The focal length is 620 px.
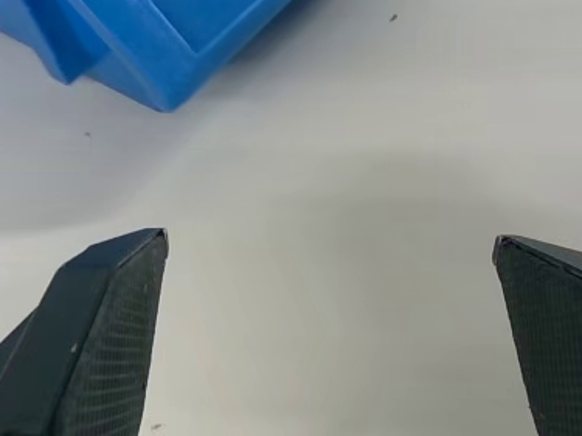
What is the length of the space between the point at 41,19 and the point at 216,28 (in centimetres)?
5.6

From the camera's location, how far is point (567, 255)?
85 mm

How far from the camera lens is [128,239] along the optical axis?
93 mm

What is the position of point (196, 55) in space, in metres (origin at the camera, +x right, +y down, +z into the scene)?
(-0.026, -0.044, 0.165)

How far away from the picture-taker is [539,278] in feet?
0.287

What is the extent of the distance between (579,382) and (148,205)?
0.128 metres

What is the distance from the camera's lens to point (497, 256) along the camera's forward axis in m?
0.100

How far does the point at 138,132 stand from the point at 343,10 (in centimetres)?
8.1

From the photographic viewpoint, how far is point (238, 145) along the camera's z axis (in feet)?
0.598

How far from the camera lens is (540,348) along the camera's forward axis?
0.280ft

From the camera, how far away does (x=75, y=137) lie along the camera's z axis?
0.658 feet

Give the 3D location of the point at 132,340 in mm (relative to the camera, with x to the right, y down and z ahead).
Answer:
(-21, 17, 83)

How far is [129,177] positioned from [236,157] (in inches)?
1.32

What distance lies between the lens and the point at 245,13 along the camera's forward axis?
172mm

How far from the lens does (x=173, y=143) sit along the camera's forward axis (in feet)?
0.620

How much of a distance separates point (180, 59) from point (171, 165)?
1.34 inches

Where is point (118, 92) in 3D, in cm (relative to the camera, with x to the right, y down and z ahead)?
(-5.9, -4.3, 20.8)
